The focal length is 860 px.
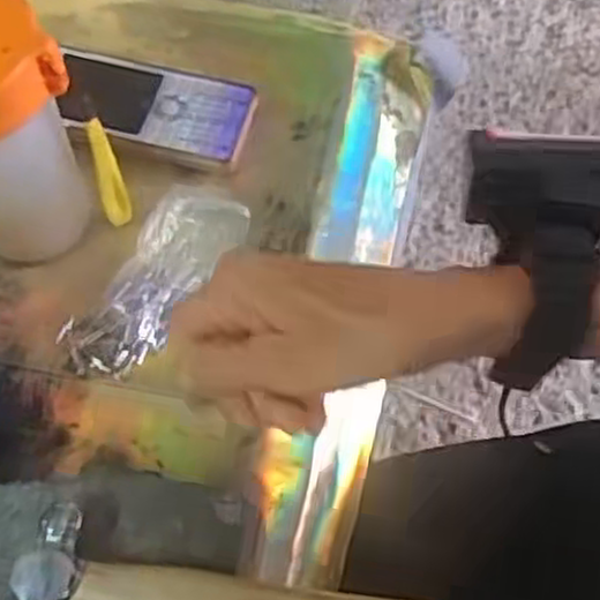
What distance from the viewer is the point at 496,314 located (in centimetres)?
29.9

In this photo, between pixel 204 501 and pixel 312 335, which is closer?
pixel 312 335

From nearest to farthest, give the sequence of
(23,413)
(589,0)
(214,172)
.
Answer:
(23,413) → (214,172) → (589,0)

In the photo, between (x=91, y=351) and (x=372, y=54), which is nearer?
(x=91, y=351)

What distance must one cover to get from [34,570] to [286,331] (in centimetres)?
12.5

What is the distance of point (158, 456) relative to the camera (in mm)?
403

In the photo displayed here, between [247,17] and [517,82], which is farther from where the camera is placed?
[517,82]

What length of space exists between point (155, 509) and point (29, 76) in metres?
0.179

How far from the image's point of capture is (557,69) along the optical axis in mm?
1223

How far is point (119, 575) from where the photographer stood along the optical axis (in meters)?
0.307

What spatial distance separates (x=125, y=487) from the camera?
33.7 cm

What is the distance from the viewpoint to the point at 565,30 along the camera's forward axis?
4.136ft

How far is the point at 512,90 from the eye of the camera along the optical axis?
1.208m

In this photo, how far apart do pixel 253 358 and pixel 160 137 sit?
20.4 centimetres

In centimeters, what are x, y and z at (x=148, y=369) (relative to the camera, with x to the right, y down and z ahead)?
(-7.5, 3.5, 42.5)

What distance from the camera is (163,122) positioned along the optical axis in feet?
1.567

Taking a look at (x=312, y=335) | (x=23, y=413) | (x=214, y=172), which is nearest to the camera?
(x=312, y=335)

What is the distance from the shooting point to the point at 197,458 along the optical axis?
1.328ft

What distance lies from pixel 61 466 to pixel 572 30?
1099 mm

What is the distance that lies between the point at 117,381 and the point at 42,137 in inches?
4.71

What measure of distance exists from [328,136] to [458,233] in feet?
2.103

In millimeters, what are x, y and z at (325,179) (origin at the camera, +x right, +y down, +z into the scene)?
(14, -65, 475)

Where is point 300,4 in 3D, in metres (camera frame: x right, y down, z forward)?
(0.001, -0.434, 1.308)
